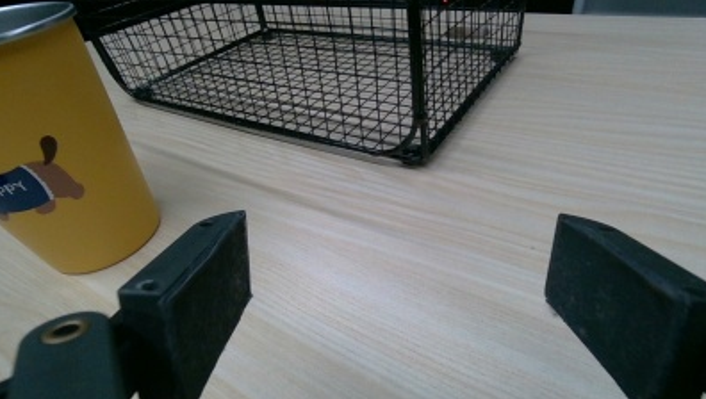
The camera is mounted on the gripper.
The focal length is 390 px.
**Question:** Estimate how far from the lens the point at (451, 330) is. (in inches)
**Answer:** Around 6.0 inches.

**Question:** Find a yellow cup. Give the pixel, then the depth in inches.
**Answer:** (59, 139), 6.4 inches

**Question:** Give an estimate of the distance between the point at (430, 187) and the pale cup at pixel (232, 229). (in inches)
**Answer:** I can't spot any pale cup.

